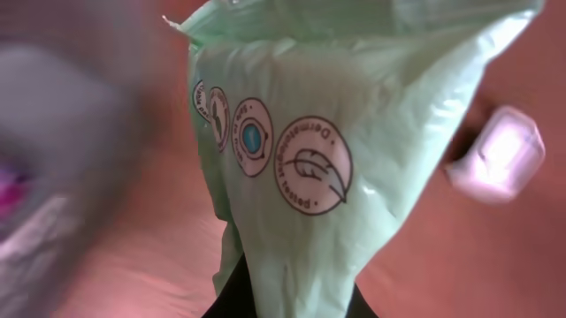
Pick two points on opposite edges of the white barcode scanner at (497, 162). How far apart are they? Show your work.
Physical span ≈ 16.4 cm
Edge pixels: (468, 195), (534, 121)
Span in pixels = sqrt((534 - 468)^2 + (195 - 121)^2) = 99 px
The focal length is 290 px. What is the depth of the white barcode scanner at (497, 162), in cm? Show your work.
Depth = focal length * physical span / span in pixels = 290 * 16.4 / 99 = 48.0 cm
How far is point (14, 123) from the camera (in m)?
0.363
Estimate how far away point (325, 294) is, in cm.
6.3
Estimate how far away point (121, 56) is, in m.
0.425
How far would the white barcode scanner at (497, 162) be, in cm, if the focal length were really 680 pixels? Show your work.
Depth = focal length * physical span / span in pixels = 680 * 16.4 / 99 = 112.6 cm
